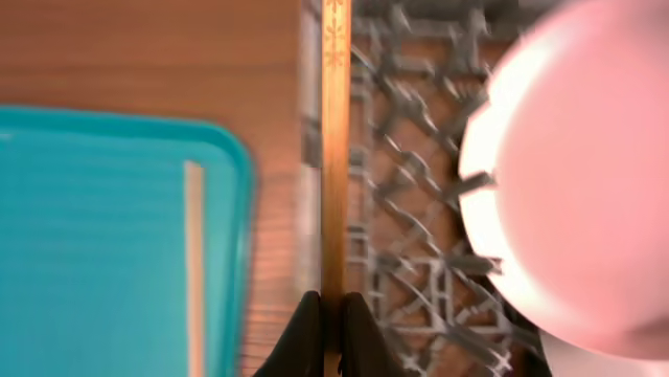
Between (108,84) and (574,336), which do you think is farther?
(108,84)

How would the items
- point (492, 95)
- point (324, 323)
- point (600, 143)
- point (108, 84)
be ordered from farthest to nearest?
point (108, 84) > point (492, 95) > point (600, 143) > point (324, 323)

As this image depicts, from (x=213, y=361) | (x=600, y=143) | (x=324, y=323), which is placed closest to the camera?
(x=324, y=323)

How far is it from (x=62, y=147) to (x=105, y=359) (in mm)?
178

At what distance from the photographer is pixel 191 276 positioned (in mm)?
269

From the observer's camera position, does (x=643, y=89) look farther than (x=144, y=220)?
No

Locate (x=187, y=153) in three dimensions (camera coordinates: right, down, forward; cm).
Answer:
(-12.3, -2.9, 28.8)

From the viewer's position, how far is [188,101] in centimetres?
30.2

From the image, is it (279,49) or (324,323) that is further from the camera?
(279,49)

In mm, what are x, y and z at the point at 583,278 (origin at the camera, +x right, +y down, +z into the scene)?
(155, 56, 207)

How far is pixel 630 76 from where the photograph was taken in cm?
17.3

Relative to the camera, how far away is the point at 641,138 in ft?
0.569

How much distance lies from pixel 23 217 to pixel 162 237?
0.115 m

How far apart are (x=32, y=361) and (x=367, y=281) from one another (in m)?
0.262

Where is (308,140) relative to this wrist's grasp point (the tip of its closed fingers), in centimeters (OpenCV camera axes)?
(-1.3, -6.1, 9.8)

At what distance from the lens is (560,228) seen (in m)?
0.214

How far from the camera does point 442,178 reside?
0.929ft

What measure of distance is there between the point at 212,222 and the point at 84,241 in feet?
0.343

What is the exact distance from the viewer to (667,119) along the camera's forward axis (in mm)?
163

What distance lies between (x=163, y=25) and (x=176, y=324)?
0.266 metres

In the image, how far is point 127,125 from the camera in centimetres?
28.5

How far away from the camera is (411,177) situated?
283 millimetres

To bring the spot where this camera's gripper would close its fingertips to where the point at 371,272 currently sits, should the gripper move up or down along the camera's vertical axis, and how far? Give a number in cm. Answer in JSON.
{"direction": "down", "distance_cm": 3.2}

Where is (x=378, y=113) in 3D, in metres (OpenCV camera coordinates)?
(0.041, -0.064, 0.294)

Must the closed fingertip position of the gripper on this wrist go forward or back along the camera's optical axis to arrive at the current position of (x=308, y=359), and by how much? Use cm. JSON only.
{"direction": "back", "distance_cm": 3.5}

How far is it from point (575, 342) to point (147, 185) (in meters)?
0.320

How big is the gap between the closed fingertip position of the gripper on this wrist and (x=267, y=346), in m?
0.200
